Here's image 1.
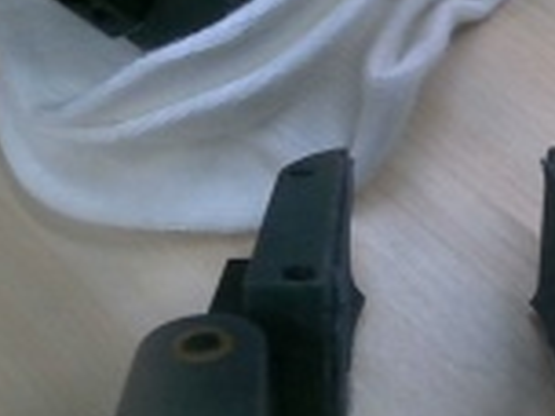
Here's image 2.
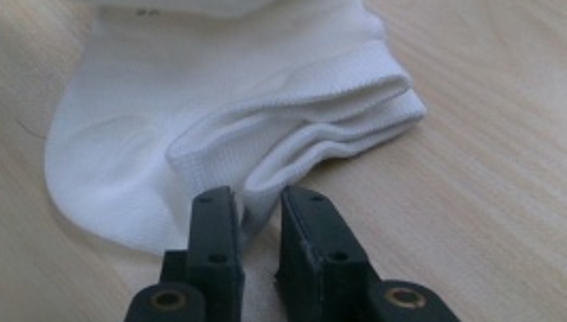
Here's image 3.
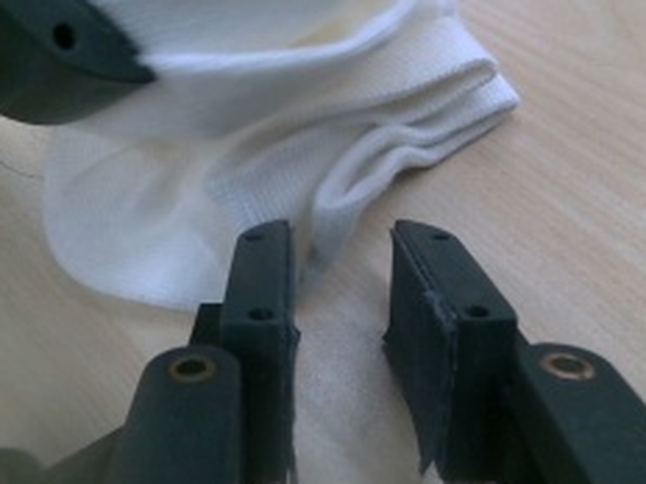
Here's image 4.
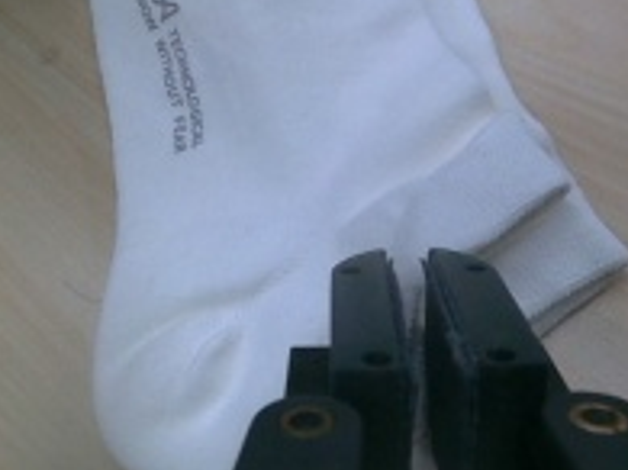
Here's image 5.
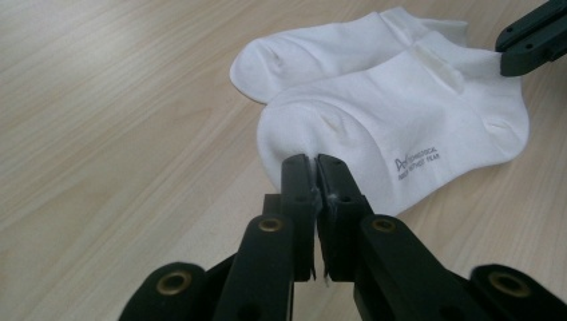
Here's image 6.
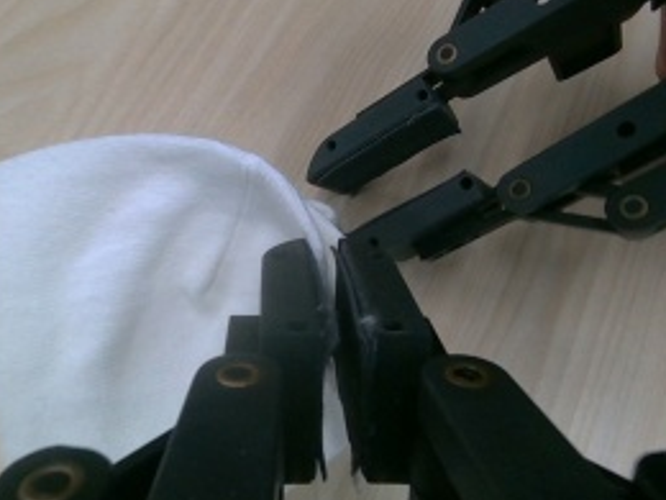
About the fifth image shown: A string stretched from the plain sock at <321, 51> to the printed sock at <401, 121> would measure 9.3 cm.
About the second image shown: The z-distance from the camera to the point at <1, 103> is 12.7 cm.
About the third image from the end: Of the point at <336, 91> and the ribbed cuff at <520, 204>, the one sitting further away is the point at <336, 91>.
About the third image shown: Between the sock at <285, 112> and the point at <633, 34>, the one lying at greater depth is the point at <633, 34>.
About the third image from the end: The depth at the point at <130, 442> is 10.2 cm.
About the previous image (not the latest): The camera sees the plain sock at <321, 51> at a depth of 21.9 cm.
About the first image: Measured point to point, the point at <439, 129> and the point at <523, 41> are 2.3 cm apart.
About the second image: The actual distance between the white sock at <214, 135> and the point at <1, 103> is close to 7.0 cm.
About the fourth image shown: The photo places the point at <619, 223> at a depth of 13.8 cm.
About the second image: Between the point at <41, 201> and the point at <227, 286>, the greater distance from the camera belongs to the point at <41, 201>.
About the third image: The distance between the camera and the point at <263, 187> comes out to 9.8 cm.
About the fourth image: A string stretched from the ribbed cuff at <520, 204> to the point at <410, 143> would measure 2.7 cm.
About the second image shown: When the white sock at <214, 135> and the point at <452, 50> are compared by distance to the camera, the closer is the white sock at <214, 135>.
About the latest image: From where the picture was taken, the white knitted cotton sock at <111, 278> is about 11.9 cm away.
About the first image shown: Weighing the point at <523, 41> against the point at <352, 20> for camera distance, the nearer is the point at <352, 20>.
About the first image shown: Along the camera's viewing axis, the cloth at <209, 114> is 10.0 cm out.
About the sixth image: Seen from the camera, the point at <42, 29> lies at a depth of 17.2 cm.
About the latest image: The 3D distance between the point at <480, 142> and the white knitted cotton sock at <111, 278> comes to 13.2 cm.
